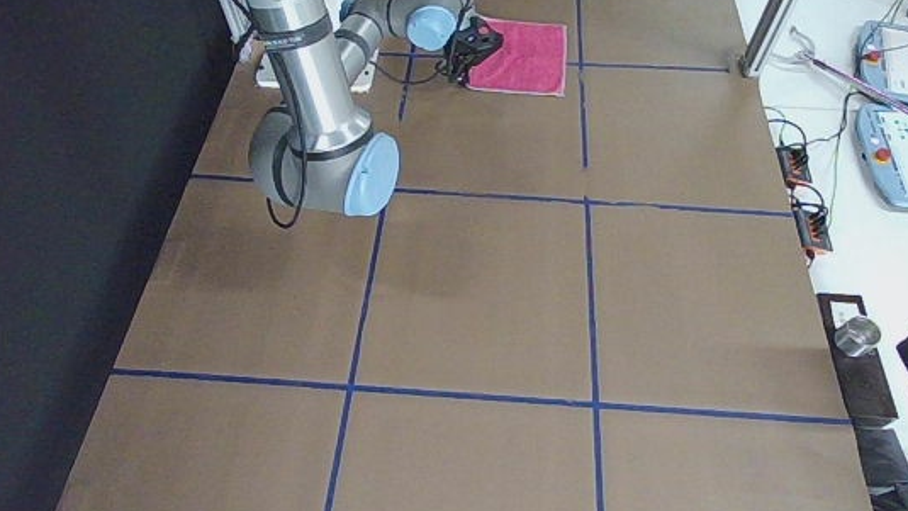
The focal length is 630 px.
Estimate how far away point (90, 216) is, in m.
1.094
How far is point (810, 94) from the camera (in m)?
1.555
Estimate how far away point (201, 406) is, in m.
1.004
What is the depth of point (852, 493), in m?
0.930
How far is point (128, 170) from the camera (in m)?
1.201
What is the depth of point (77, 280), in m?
1.069
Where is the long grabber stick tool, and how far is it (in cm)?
(810, 53), 161.7 cm
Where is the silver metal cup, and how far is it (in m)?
(859, 335), 1.087 m
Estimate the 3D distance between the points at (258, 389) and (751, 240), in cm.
92.0
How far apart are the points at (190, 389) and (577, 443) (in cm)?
62.6
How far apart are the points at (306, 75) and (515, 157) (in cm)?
62.3
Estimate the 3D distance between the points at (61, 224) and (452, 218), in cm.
65.7
